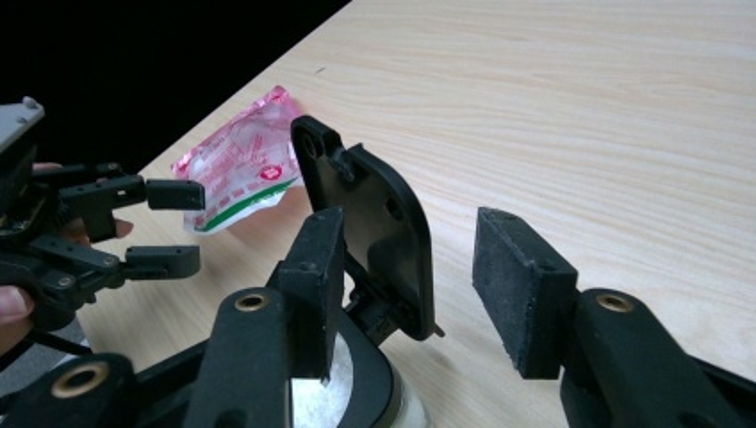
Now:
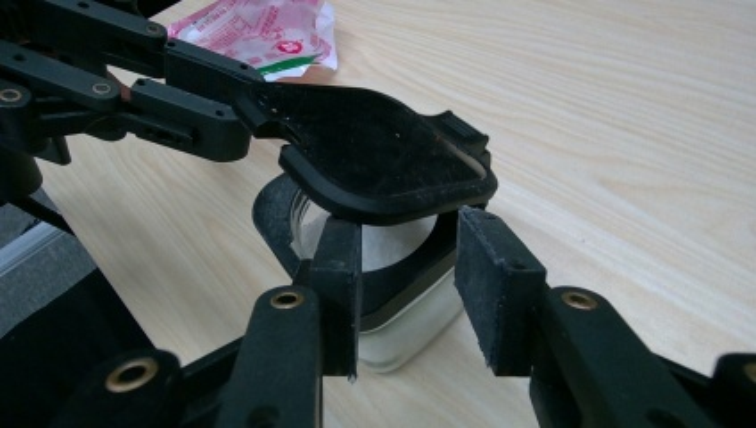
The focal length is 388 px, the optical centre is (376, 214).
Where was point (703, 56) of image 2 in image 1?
[680, 124]
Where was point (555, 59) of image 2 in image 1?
[525, 146]
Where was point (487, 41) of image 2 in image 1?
[459, 134]
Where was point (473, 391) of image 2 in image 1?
out of view
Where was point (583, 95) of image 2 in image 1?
[554, 184]
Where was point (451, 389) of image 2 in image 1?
out of view
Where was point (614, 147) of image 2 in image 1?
[586, 243]
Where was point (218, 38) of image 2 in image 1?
[217, 166]
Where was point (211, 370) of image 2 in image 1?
on the gripper
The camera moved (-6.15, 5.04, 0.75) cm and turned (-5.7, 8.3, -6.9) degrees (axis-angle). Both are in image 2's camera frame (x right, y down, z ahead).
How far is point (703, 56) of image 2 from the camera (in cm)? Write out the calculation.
In image 1: (680, 124)
Lens distortion: small
With the camera's turn undone = (680, 124) rotated by (5.7, -8.3, 6.9) degrees = (613, 125)
Parallax in x = 613 - 703 = -90 px
Pixels from centre = 613 - 376 = 237 px
Depth = (focal length * move right - pixels from centre * move ahead) / parallax = (388 * (-6.15) - 237 * 0.75) / (-90) = (-2386.2 - 177.75) / (-90) = -2563.95 / (-90) = 28.5 cm
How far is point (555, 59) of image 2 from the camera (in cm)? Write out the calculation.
In image 1: (525, 146)
Lens distortion: small
With the camera's turn undone = (525, 146) rotated by (5.7, -8.3, 6.9) degrees = (475, 124)
Parallax in x = 475 - 555 = -80 px
Pixels from centre = 475 - 376 = 99 px
Depth = (focal length * move right - pixels from centre * move ahead) / parallax = (388 * (-6.15) - 99 * 0.75) / (-80) = (-2386.2 - 74.25) / (-80) = -2460.45 / (-80) = 30.8 cm
